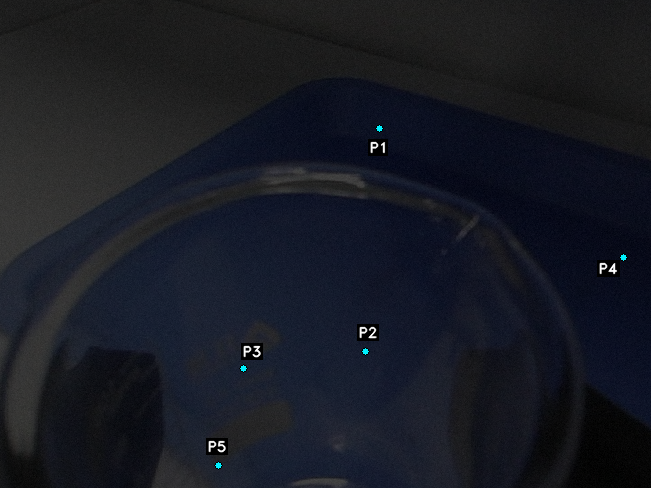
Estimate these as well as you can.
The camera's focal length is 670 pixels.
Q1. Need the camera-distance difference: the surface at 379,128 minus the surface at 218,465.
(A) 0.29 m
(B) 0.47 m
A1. (A) 0.29 m

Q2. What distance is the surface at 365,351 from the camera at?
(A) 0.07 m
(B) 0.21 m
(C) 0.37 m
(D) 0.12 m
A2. (D) 0.12 m

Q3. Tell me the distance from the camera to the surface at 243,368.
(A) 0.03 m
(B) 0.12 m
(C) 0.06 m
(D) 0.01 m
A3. (B) 0.12 m

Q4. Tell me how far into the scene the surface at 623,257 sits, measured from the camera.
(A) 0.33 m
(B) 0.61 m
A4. (A) 0.33 m

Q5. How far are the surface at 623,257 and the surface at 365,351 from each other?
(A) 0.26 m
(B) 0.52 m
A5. (A) 0.26 m

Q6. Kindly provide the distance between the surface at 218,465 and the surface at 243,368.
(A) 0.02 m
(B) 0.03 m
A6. (A) 0.02 m

